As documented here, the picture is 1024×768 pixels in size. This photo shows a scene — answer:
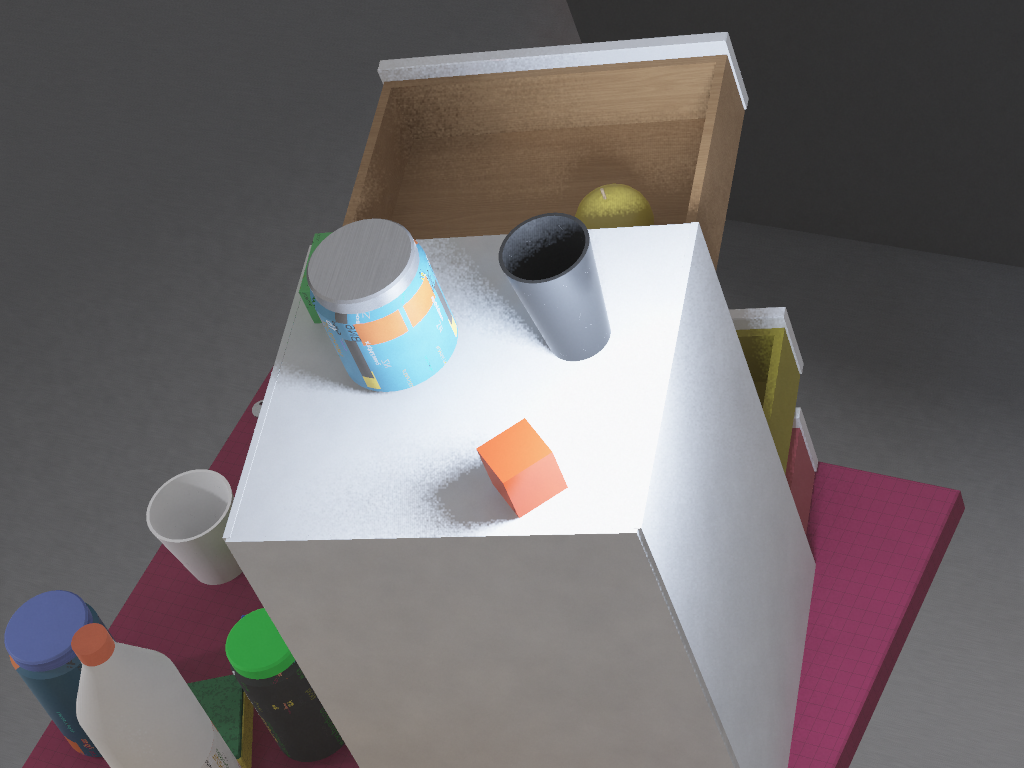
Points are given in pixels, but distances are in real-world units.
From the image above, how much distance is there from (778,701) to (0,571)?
1821mm

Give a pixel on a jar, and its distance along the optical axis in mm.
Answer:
(381, 305), 2012 mm

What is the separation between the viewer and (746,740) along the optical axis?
7.146ft

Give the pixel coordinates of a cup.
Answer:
(195, 523)

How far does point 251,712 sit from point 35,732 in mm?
1238

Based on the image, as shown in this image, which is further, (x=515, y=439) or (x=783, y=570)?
(x=783, y=570)

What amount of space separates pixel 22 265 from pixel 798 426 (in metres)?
2.077

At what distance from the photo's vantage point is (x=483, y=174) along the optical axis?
2.329 meters

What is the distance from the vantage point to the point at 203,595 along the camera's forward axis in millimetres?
2599

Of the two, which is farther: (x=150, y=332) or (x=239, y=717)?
(x=150, y=332)

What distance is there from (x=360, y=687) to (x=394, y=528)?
0.692 ft

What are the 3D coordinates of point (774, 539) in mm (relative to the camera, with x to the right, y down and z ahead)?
(214, 127, 2288)

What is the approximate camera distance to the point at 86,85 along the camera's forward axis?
4481 mm

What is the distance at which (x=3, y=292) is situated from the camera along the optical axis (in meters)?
4.219

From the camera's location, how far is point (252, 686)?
2352 millimetres

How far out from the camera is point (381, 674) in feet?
7.014

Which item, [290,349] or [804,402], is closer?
[290,349]

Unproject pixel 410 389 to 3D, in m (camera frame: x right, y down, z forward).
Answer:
(-0.075, 0.004, 2.078)

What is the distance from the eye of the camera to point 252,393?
12.908 feet
